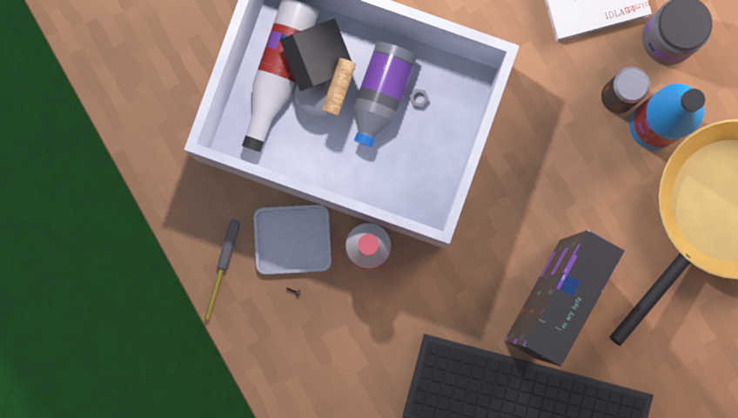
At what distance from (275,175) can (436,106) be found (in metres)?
0.313

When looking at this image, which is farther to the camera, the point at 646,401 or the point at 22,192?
the point at 22,192

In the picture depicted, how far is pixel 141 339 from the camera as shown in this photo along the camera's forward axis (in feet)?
10.563

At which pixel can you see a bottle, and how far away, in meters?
(276,70), 2.386 meters

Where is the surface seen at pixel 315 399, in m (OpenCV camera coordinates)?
(-0.081, 0.288, 2.419)

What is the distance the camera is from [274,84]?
2.386 metres

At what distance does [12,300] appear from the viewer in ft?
10.579

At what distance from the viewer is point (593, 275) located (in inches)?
83.42

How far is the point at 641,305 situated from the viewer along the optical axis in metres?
2.366

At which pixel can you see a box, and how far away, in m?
(564, 297), 2.117 m

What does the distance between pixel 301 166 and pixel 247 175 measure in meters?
0.114

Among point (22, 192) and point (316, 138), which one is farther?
point (22, 192)

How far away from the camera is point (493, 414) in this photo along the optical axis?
7.877 feet

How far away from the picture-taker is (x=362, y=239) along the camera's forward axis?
2278 millimetres

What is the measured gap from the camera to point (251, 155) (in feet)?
8.003

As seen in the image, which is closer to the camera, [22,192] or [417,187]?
[417,187]

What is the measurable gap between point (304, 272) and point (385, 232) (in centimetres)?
16.7

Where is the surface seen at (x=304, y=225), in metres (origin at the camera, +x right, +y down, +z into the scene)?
(-0.099, 0.025, 2.433)

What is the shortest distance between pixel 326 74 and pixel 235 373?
1.558 feet
